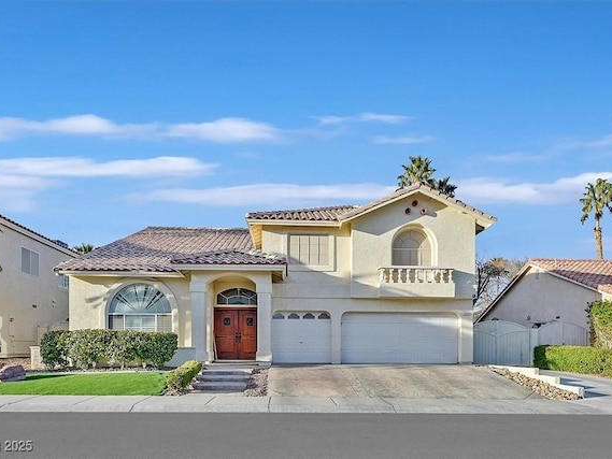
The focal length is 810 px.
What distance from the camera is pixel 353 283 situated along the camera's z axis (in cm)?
3060

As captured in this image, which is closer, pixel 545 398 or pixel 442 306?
pixel 545 398

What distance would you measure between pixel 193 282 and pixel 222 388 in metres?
5.99

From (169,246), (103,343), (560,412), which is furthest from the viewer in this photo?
(169,246)

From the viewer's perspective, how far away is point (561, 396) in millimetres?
22786

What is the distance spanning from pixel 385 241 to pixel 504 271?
113 ft

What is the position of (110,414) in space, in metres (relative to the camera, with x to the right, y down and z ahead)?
(-4.40, 4.16, 18.34)

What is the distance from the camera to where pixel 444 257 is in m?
30.9

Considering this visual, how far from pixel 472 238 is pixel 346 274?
16.5 ft

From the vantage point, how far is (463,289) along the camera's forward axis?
30896 mm

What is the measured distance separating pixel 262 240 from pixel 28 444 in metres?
17.6

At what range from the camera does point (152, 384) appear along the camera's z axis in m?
22.5

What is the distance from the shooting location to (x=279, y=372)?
86.9 feet

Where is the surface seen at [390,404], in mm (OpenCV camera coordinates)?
(2169, 4476, 20724)

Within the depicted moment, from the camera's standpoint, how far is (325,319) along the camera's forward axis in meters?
31.0

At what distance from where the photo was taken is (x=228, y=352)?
3066cm

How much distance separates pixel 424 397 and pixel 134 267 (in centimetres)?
1257

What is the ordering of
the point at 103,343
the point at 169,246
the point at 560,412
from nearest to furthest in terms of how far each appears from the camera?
1. the point at 560,412
2. the point at 103,343
3. the point at 169,246

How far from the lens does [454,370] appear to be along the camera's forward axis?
90.8 feet

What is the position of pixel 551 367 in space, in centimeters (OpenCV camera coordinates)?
(956, 537, 3157)

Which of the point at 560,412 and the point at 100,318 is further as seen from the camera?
the point at 100,318

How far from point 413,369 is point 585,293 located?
1108 centimetres

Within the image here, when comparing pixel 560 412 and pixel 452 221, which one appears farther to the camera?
pixel 452 221
